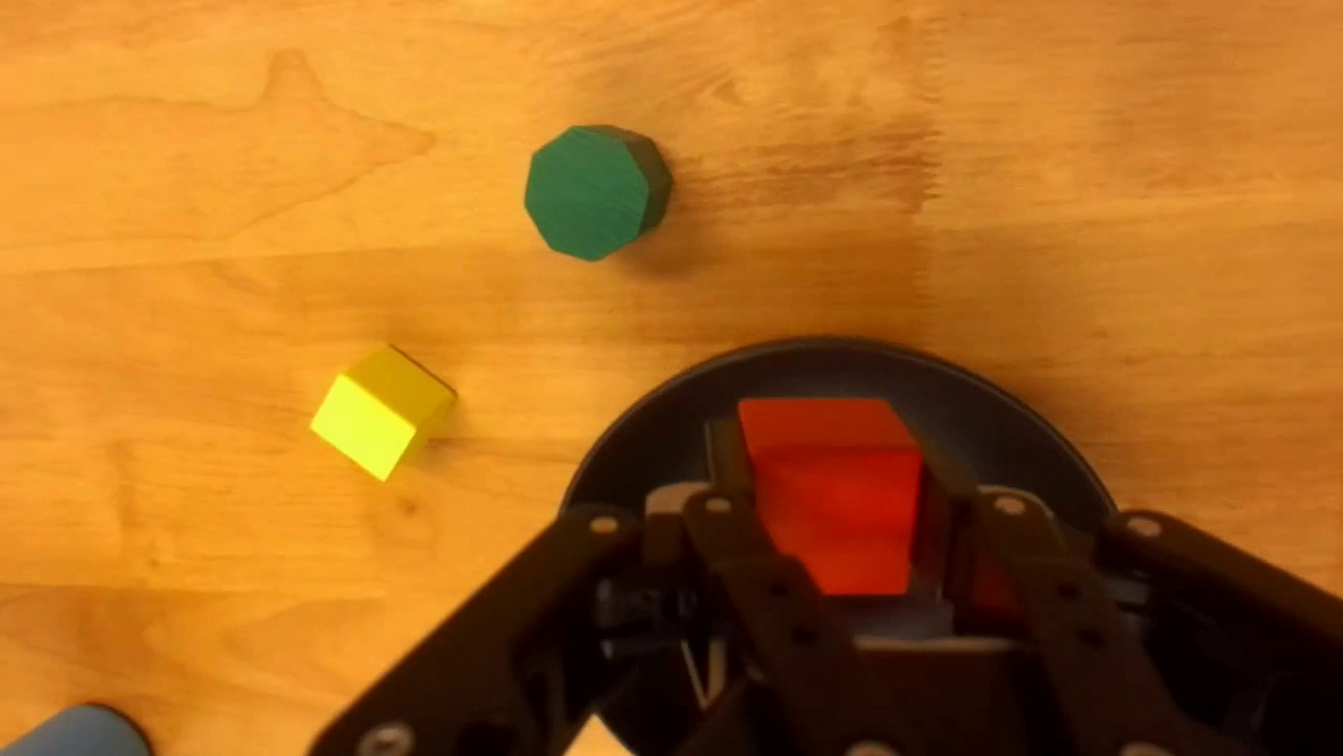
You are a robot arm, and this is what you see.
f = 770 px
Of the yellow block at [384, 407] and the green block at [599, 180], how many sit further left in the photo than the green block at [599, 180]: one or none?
one
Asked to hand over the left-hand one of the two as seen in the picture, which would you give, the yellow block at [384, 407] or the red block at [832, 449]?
the yellow block
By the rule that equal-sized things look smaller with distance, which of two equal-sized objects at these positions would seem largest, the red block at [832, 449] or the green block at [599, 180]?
the red block
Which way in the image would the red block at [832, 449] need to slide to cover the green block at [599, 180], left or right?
left
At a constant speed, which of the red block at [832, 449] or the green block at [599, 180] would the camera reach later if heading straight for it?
the green block
